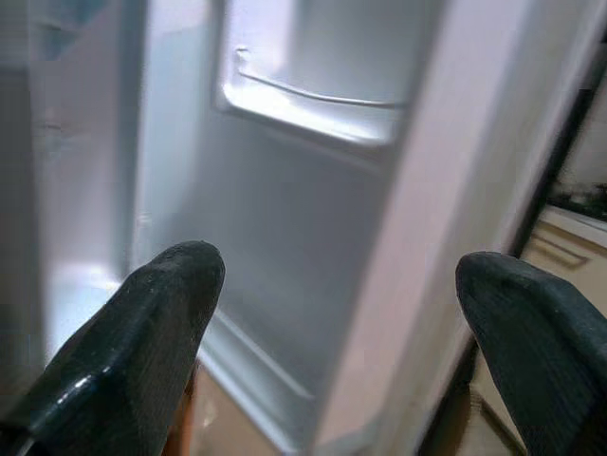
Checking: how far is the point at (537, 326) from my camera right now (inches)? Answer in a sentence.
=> It's about 2.7 inches away.
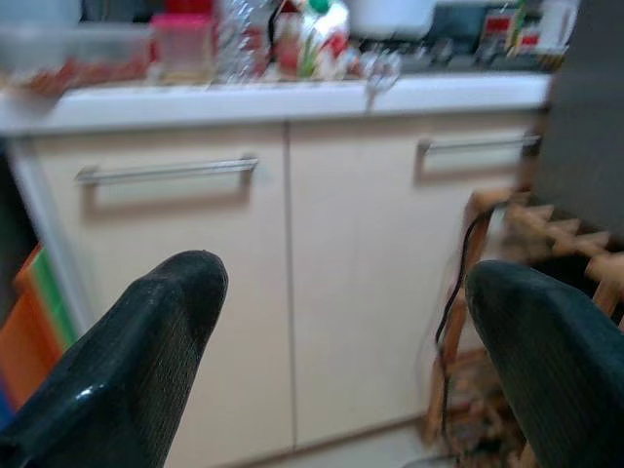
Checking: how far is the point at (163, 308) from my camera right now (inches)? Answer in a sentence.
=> It's about 2.8 inches away.
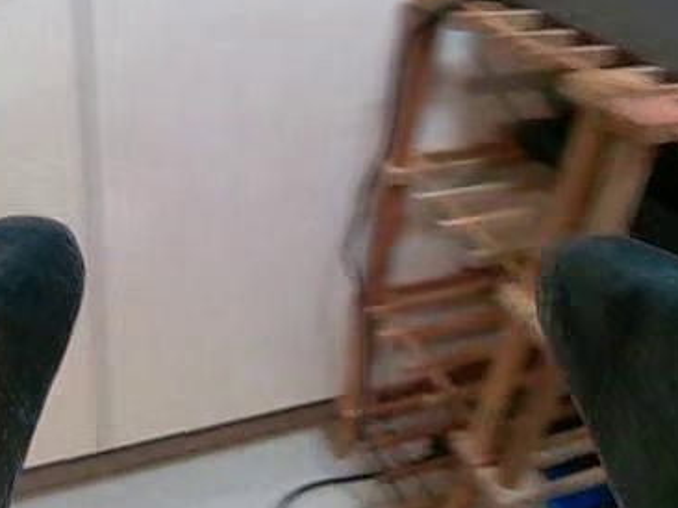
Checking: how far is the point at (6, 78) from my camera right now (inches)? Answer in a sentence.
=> It's about 22.0 inches away.
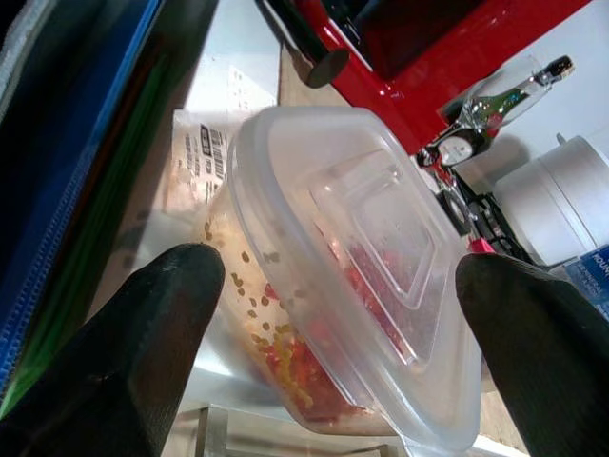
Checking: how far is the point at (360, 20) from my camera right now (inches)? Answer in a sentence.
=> It's about 19.6 inches away.
